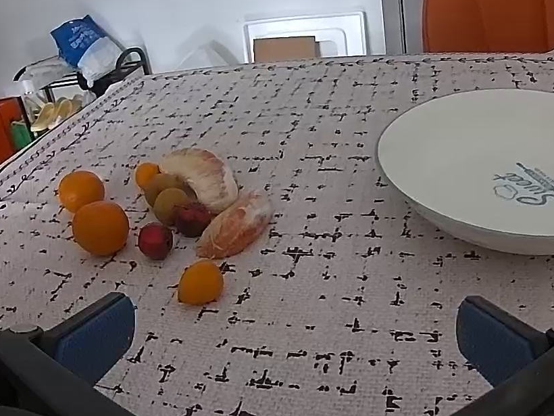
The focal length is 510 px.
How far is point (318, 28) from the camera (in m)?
1.823
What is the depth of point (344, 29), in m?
1.803
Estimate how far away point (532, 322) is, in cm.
23.1
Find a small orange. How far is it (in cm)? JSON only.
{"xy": [100, 223], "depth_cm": 32.7}
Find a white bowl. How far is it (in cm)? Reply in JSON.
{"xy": [505, 168], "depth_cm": 35.3}
